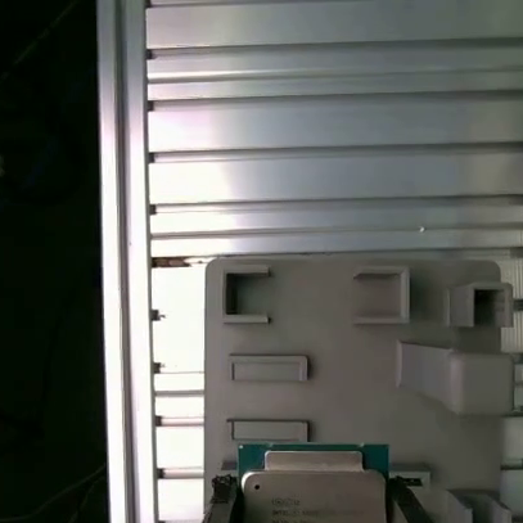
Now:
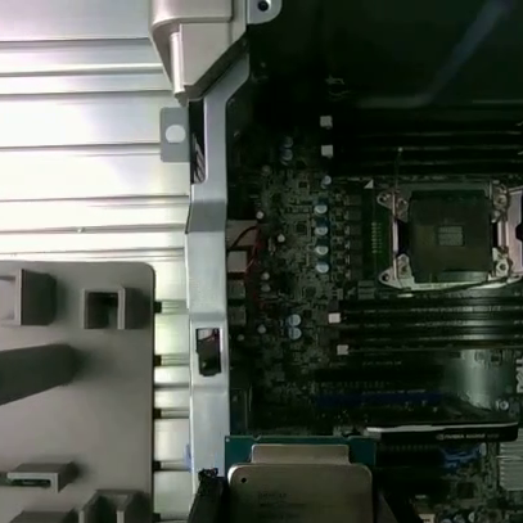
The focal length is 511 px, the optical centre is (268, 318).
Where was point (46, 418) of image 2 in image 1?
[396, 417]
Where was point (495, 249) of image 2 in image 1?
out of view
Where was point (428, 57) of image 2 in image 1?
out of view
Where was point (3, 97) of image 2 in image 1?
[346, 95]
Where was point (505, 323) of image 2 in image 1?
out of view
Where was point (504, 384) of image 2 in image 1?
out of view
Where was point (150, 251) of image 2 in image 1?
[498, 250]
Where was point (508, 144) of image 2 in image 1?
out of view
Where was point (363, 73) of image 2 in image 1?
out of view
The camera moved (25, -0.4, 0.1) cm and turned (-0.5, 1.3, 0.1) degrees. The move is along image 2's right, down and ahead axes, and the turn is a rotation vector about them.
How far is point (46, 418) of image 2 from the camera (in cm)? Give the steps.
In image 1: (396, 417)
Lens distortion: small
With the camera's turn undone = (396, 417) rotated by (0.5, -1.3, -0.1) degrees = (384, 412)
Disparity in x = 384 - 46 = 338 px
Pixels from centre = 384 - 268 = 116 px
Depth = (focal length * move right - pixels from centre * move ahead) / disparity = (511 * 25 - 116 * 0.1) / 338 = (12775 - 11.6) / 338 = 12763.4 / 338 = 37.8 cm
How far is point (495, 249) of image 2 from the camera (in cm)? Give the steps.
In image 1: out of view, so can't triangulate
Depth by eye: about 36.1 cm
